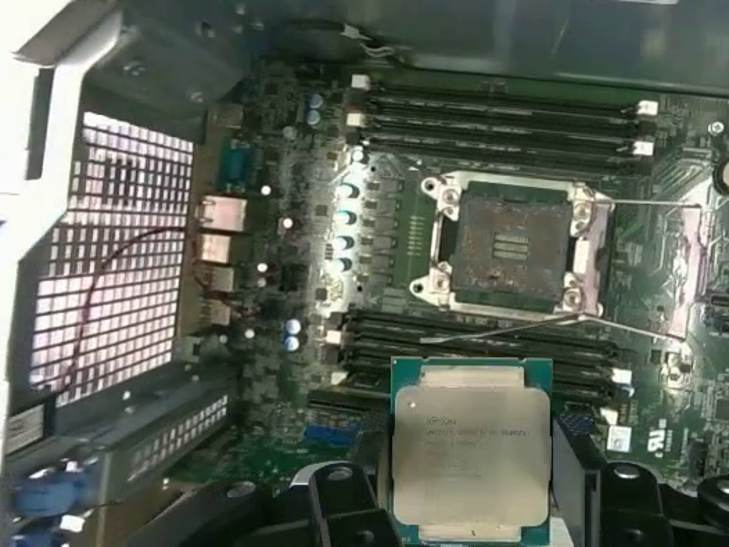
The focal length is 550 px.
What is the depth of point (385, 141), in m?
0.30
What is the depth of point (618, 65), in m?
0.26
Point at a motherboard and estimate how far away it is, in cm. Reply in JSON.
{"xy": [395, 211], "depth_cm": 30.1}
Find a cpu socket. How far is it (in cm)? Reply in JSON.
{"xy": [519, 241], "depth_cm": 29.3}
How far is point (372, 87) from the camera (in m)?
0.29
